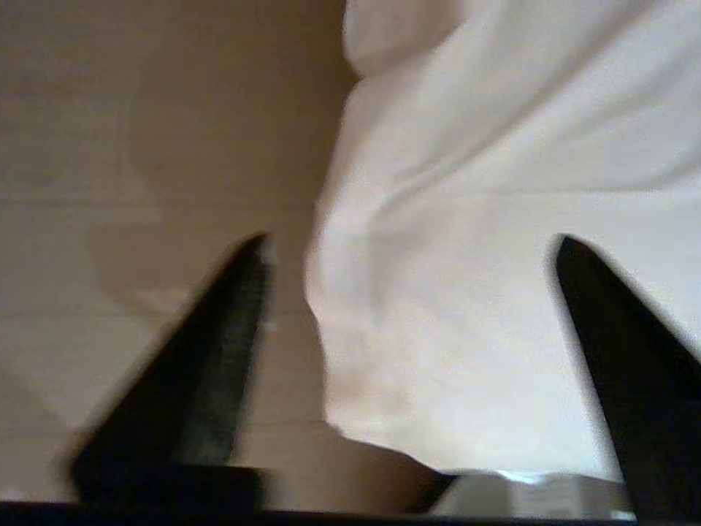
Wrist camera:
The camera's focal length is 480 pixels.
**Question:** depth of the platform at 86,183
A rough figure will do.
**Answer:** 32 inches

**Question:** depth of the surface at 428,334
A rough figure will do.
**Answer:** 12 inches

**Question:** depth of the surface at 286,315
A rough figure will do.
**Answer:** 33 inches

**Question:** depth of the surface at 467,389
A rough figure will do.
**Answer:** 13 inches

